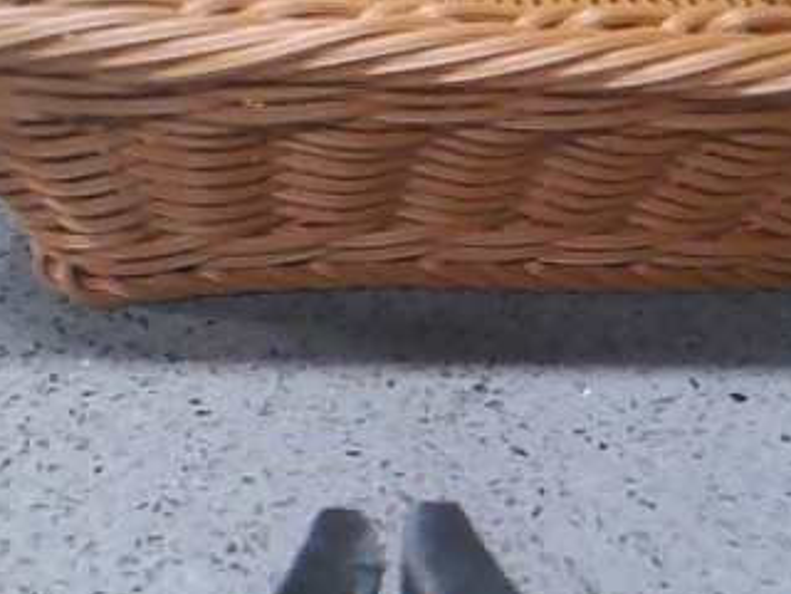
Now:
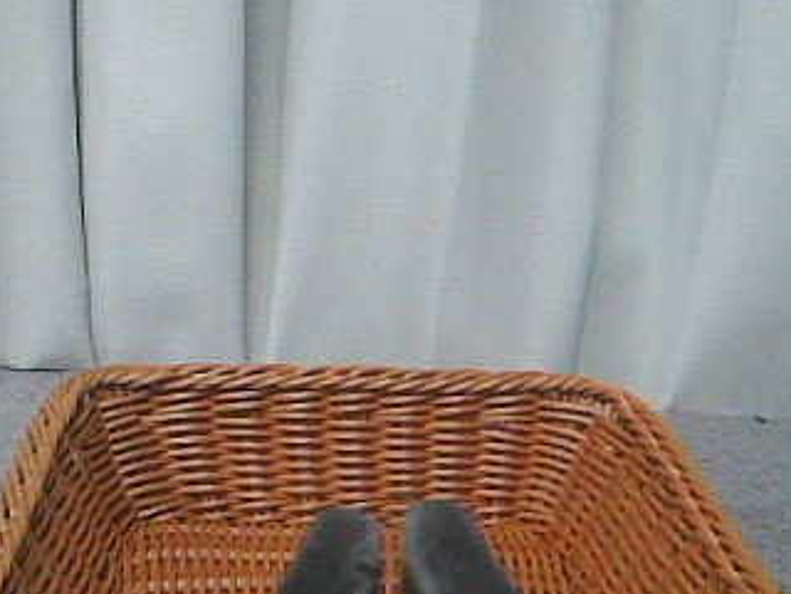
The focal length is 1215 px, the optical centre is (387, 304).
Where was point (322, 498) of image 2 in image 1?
out of view
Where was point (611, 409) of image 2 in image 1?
out of view
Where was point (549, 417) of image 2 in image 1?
out of view
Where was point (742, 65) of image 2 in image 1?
out of view
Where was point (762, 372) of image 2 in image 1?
out of view
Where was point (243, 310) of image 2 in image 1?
out of view
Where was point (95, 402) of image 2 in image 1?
out of view
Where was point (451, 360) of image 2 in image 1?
out of view
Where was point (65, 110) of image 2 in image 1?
out of view
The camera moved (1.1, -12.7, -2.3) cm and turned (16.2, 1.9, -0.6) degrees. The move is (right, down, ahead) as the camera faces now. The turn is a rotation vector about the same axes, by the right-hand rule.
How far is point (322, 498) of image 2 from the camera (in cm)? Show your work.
In image 1: out of view, so can't triangulate
Depth ≈ 50.5 cm
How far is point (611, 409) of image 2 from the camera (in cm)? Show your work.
In image 1: out of view, so can't triangulate
Depth ≈ 50.1 cm
